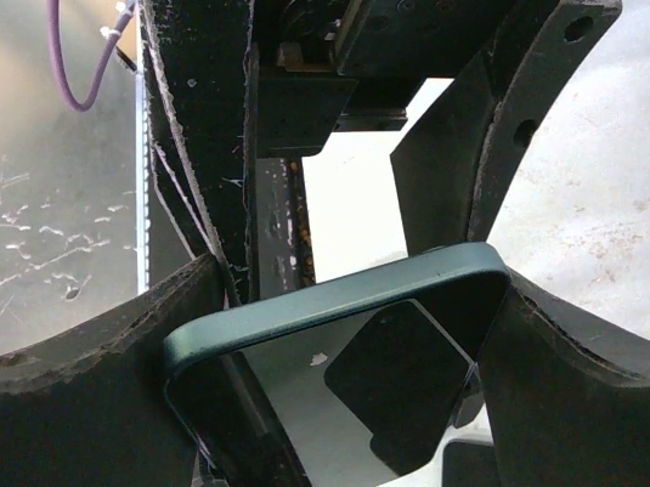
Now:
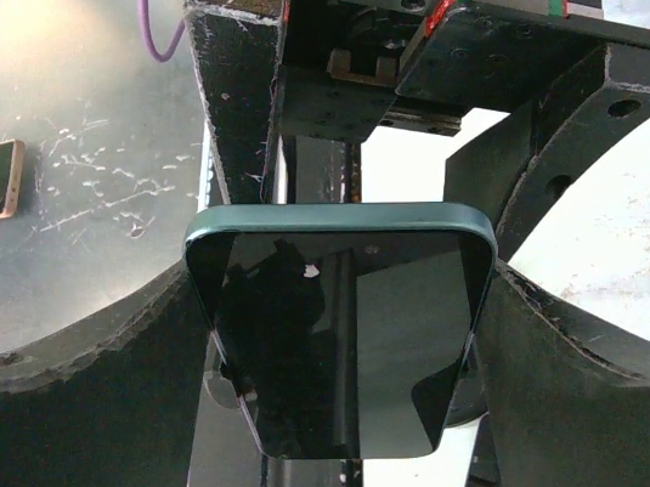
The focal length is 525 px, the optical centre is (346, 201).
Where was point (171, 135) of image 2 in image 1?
[101, 185]
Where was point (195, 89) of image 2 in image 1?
[121, 133]
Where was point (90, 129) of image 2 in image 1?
[9, 186]
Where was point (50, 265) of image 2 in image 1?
out of view
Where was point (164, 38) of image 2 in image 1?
[82, 83]
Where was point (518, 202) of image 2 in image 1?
moved
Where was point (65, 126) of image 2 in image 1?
out of view
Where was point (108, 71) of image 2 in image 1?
[24, 121]
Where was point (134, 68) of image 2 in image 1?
[52, 116]
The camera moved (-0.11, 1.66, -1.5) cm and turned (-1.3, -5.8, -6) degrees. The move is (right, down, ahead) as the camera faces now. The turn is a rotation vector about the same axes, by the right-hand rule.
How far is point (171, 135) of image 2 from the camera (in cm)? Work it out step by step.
Same point in image 1: (101, 185)
Lens distortion: small
Corrected for the turn = (101, 185) rotated by (1.3, 5.8, 6) degrees = (166, 152)
Parallax in y = 152 - 135 = 17 px
Pixels from centre = 152 - 201 = -49 px
Depth = (focal length · move down - pixels from centre · move ahead) / parallax = (525 · 1.66 - (-49) · (-1.5)) / 17 = (871.5 - 73.5) / 17 = 798 / 17 = 46.9 cm
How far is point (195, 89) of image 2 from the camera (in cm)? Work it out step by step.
Same point in image 1: (121, 133)
Lens distortion: small
Corrected for the turn = (121, 133) rotated by (1.3, 5.8, 6) degrees = (189, 104)
Parallax in y = 104 - 89 = 15 px
Pixels from centre = 104 - 201 = -97 px
Depth = (focal length · move down - pixels from centre · move ahead) / parallax = (525 · 1.66 - (-97) · (-1.5)) / 15 = (871.5 - 145.5) / 15 = 726 / 15 = 48.4 cm
